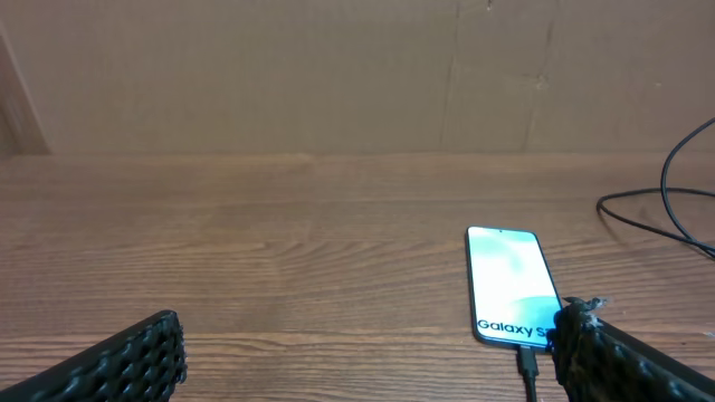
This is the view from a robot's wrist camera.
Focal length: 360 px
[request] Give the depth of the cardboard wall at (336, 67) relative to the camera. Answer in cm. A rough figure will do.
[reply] The cardboard wall at (336, 67) has a depth from the camera of 56 centimetres.
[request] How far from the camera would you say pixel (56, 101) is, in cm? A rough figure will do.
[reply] The distance from the camera to pixel (56, 101) is 57 centimetres.
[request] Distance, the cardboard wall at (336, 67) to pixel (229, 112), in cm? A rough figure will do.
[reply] The vector from the cardboard wall at (336, 67) to pixel (229, 112) has a length of 19 centimetres.
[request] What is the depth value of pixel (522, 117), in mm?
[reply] The distance from the camera to pixel (522, 117) is 605 millimetres.
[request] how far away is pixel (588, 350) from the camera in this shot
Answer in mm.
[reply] The distance from the camera to pixel (588, 350) is 81 millimetres.
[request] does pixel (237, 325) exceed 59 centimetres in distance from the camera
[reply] No.
